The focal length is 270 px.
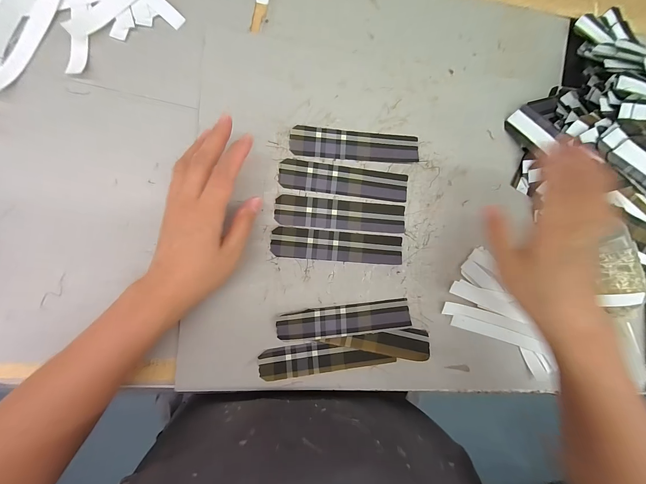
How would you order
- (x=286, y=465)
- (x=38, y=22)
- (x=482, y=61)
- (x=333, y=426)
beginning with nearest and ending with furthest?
(x=286, y=465) → (x=333, y=426) → (x=38, y=22) → (x=482, y=61)

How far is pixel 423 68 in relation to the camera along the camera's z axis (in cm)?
31.3

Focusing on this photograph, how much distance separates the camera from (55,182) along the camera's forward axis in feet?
0.856

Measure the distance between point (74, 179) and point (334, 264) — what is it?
0.267 metres

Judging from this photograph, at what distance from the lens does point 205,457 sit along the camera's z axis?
0.566ft

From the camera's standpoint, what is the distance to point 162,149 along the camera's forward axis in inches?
10.92

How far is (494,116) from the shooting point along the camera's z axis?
0.326 meters

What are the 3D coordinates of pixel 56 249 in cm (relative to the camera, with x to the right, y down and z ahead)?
(-24.9, 0.7, 25.5)

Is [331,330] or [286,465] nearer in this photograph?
[286,465]

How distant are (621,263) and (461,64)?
0.878 feet

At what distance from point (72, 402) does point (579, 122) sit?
53.5cm

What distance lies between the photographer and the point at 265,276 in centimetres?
28.4

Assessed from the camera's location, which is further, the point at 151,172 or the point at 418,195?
the point at 418,195

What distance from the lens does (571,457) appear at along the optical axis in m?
0.240

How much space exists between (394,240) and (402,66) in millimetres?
198

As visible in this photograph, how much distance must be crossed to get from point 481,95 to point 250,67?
26.7cm

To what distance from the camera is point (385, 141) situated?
12.05 inches

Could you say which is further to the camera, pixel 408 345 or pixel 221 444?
pixel 408 345

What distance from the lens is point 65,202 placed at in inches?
10.19

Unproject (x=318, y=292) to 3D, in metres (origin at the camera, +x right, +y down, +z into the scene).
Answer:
(-0.005, 0.053, 0.291)

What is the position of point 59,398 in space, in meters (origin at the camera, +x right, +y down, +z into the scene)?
(-0.195, 0.116, 0.202)

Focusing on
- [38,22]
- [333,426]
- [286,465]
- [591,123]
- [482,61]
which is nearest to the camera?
[286,465]

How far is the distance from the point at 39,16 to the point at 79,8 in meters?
0.035
